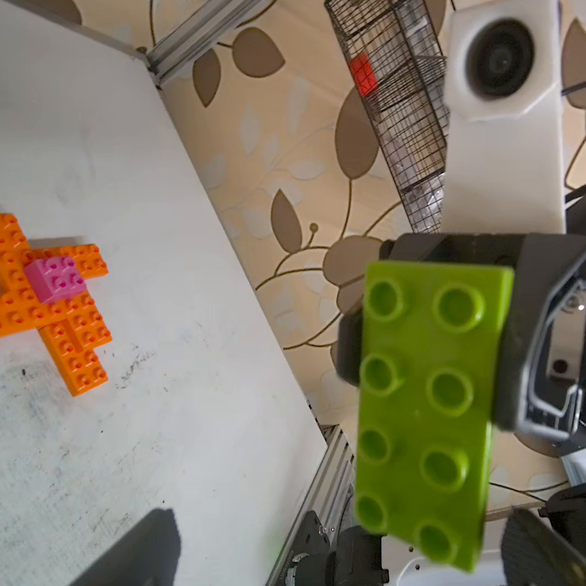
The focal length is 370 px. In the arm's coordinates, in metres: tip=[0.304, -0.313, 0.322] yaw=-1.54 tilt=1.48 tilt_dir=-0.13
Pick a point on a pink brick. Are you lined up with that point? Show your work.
Pink brick: pixel (54, 279)
Where the gripper would land, going straight down: left of the picture
Offset right in the picture ≈ -0.063 m (measured parallel to the ground, though from here the point appears right of the landing spot)
Offset up in the picture ≈ 0.224 m
Picture right, in the arm's axes = (cos(yaw), sin(yaw)) = (cos(-1.54), sin(-1.54)) = (0.031, -1.000)
Picture up, in the arm's axes = (-sin(yaw), cos(yaw)) = (1.000, 0.031)
Move = offset right × picture right + offset up × picture up = -0.063 × (0.031, -1.000) + 0.224 × (1.000, 0.031) = (0.222, 0.070) m
Goal = tip + move = (0.304, -0.313) + (0.222, 0.070) = (0.526, -0.243) m
Distance to move = √(0.222² + 0.070²) = 0.233 m
Lined up (within 0.02 m)? 0.233 ≥ 0.02, so no
